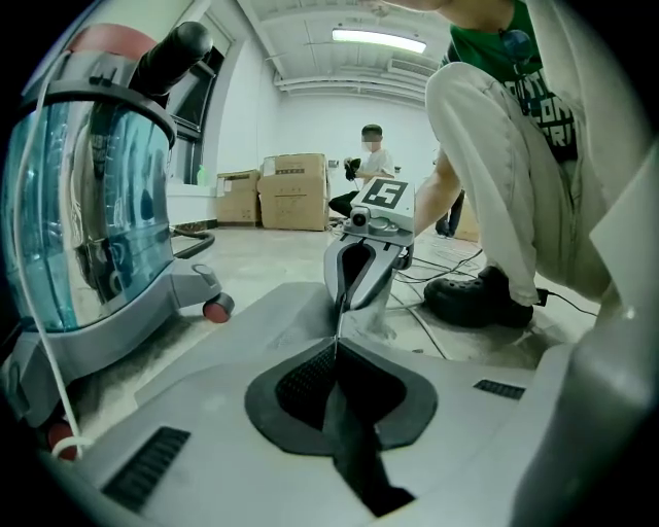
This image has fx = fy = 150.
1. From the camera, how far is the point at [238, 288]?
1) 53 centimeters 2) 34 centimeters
2) 34 centimeters
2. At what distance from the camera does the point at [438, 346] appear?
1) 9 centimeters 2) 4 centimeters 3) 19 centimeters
3) 19 centimeters
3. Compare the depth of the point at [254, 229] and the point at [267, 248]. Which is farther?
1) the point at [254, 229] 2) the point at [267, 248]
1) the point at [254, 229]
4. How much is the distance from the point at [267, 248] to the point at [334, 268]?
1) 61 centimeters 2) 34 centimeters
1) 61 centimeters
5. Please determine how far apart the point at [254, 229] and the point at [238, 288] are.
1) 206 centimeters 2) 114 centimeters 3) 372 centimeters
2) 114 centimeters
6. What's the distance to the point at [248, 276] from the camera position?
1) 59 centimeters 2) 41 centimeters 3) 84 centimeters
2) 41 centimeters
